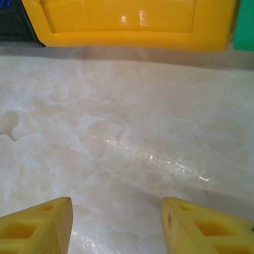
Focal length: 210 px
The camera's distance to the yellow bin at (121,21) comes out to 0.110m.
To point straight at the yellow bin at (121,21), the robot's hand shifts in its camera picture up.
